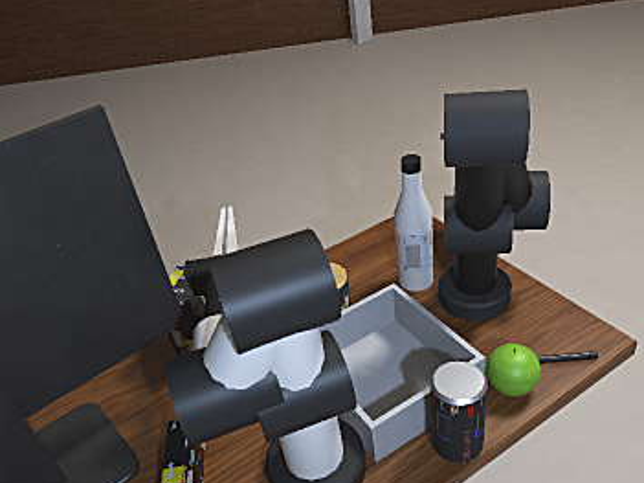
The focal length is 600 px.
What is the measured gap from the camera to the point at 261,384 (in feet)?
1.93

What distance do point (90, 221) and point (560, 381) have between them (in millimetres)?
639

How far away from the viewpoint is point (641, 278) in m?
1.84

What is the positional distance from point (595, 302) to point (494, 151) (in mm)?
1289

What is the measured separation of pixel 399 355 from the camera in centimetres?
88.0

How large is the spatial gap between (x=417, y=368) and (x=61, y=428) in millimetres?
514

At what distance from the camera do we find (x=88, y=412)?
0.86 m

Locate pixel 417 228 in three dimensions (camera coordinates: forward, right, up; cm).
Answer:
(92.4, 14.9, 1.9)

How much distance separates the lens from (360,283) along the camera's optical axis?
103.3 cm

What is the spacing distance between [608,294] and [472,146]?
4.396 feet

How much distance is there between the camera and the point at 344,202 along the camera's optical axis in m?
2.43

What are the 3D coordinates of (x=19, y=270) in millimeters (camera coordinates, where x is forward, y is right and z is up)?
(662, -325, -33)

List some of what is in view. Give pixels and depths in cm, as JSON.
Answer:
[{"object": "bin", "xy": [393, 366], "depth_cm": 86.4}, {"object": "can", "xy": [457, 410], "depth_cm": 65.9}, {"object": "bottle", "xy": [413, 228], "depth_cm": 92.4}]

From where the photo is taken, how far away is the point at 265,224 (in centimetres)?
237.4

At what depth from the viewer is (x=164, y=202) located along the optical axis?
8.592 ft
